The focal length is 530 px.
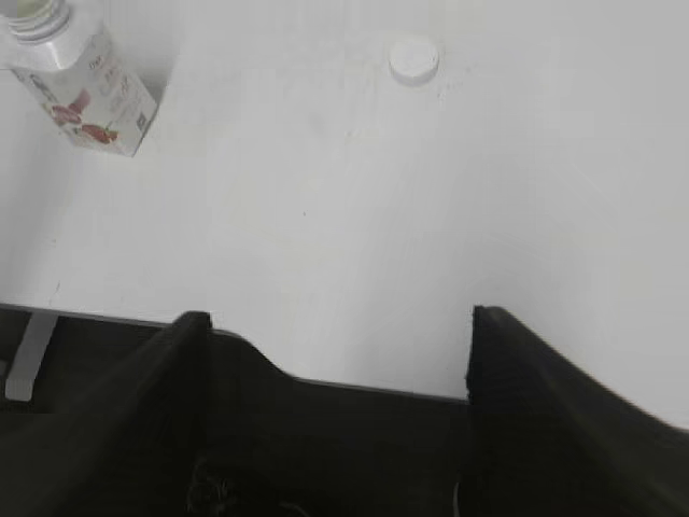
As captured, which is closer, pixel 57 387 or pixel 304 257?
pixel 304 257

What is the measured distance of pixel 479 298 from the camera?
35.1cm

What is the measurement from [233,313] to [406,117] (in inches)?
7.90

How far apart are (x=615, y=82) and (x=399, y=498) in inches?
29.59

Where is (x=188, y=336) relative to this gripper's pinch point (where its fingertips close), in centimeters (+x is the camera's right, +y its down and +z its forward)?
(-3.0, -0.6, -1.7)

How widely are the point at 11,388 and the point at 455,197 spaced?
1.019 meters

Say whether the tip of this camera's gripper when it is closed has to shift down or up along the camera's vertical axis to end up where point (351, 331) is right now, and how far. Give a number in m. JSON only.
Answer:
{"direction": "down", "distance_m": 0.035}

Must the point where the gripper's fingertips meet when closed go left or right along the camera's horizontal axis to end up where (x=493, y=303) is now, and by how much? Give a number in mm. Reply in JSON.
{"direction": "right", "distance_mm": 98}

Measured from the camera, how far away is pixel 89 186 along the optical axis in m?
0.412

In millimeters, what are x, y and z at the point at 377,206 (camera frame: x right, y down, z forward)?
(22, -24, 386)

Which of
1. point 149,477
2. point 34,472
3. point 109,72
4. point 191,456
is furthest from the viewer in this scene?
point 109,72

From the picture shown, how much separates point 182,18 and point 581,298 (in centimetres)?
40.8

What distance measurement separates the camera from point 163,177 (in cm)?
41.1

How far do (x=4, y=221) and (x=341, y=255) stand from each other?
25.9 centimetres

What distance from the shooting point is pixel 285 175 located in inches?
15.89

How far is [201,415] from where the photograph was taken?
0.370ft

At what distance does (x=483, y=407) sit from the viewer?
0.111 meters

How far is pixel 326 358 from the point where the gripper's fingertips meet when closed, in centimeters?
22.6

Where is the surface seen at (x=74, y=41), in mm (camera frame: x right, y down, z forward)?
(-173, -125, 338)

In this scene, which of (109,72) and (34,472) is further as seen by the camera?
(109,72)

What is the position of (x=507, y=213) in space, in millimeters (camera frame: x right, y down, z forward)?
(114, -18, 375)

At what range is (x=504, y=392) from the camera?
0.328ft

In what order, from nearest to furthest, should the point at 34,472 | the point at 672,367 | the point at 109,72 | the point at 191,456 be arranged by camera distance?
1. the point at 34,472
2. the point at 191,456
3. the point at 672,367
4. the point at 109,72

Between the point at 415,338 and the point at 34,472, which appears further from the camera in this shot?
the point at 415,338

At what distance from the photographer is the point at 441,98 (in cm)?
42.2

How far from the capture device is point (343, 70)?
1.453 ft

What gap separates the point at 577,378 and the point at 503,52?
0.401 meters
